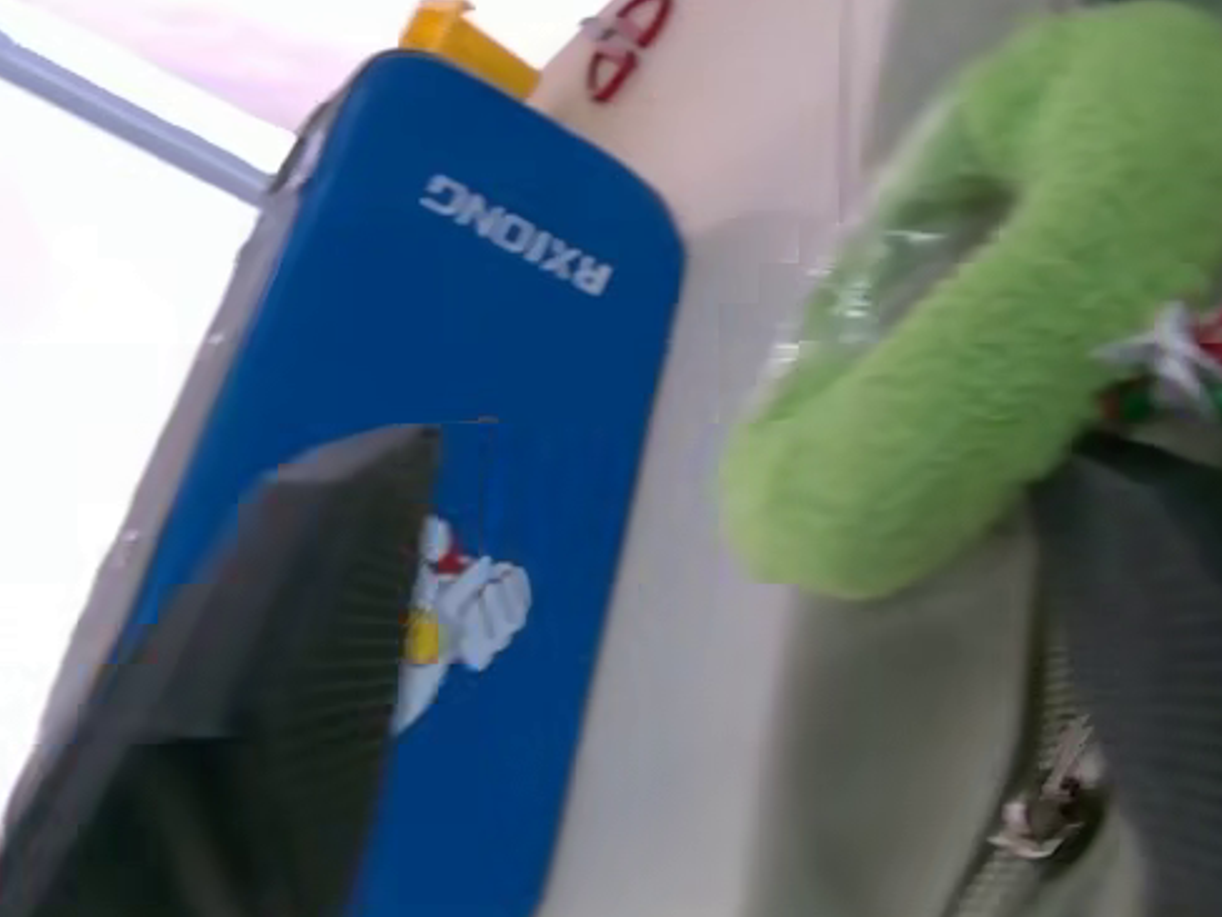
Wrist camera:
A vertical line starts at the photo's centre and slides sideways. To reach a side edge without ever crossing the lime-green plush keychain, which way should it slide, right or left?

Left

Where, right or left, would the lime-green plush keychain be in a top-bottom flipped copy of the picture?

Right

